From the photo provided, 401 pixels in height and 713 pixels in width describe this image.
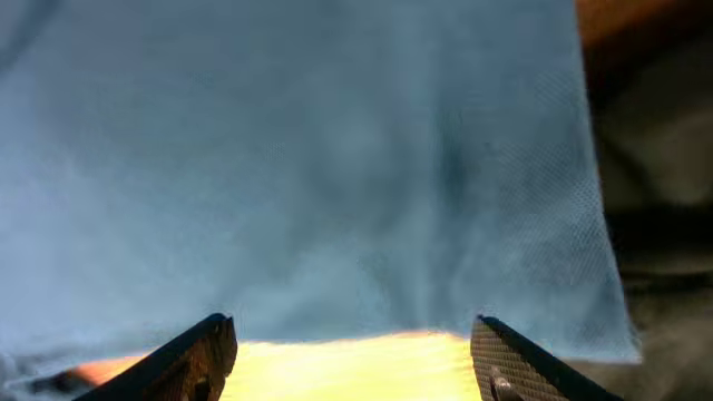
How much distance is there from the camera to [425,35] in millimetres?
101

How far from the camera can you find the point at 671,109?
89 mm

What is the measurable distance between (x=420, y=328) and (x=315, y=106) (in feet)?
0.403

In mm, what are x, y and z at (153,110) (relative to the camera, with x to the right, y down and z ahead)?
(-77, -34, 138)

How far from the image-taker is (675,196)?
0.102m

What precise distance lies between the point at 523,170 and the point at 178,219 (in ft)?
0.500

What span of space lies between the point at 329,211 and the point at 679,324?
0.137m

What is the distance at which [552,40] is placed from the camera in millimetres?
93

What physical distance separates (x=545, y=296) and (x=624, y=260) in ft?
0.108

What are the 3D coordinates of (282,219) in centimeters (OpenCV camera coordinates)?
(-3.1, 0.9, 15.9)

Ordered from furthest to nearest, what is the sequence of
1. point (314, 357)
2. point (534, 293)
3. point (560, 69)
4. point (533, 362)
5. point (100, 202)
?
point (314, 357)
point (100, 202)
point (534, 293)
point (560, 69)
point (533, 362)

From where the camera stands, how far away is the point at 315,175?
0.140 meters

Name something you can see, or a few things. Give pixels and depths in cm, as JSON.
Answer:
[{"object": "hem", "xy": [390, 330], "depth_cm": 19.0}, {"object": "loose black garment", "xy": [657, 168], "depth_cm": 9.9}]

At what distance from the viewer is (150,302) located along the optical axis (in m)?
0.231

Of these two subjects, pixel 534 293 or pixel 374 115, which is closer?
pixel 374 115

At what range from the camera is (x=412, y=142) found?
0.399ft

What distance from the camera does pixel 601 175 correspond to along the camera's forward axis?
0.108 m

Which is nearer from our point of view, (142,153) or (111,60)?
(111,60)
